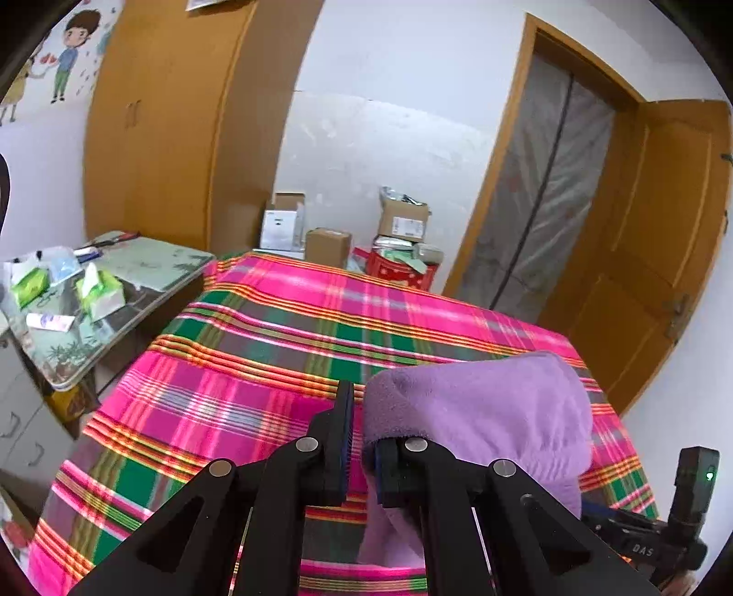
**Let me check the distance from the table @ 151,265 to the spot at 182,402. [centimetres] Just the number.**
62.0

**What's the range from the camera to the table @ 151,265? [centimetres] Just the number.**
62.4

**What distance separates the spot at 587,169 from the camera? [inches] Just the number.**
46.6

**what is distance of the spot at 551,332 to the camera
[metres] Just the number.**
0.591

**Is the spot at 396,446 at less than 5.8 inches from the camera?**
Yes

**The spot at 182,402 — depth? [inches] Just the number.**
9.1

